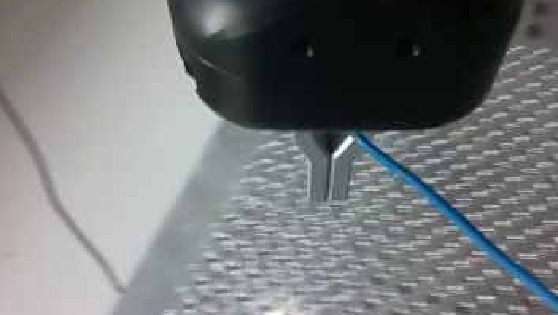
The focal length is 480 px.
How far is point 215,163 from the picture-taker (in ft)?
1.476

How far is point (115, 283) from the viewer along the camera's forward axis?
1.326ft

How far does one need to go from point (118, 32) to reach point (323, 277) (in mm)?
417

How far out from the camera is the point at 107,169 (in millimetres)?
483

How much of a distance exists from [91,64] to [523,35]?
18.46 inches

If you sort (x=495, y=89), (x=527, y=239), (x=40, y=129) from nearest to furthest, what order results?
(x=527, y=239), (x=495, y=89), (x=40, y=129)

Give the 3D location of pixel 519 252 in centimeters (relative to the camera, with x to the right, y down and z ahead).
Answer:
(16.9, 6.7, 33.5)

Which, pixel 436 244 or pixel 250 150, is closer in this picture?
pixel 436 244

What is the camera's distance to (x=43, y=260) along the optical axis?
0.439 metres

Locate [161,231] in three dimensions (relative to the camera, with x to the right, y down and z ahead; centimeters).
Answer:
(-10.2, 6.5, 42.2)

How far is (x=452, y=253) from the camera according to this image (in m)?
0.347

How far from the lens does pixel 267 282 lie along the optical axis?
0.370 m

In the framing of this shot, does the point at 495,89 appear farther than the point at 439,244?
Yes

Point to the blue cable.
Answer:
[463, 223]

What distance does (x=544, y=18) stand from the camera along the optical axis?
1.478 ft

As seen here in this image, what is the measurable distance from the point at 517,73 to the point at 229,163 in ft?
0.875

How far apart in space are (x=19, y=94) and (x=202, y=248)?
1.106 feet

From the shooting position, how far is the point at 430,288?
33.7 cm
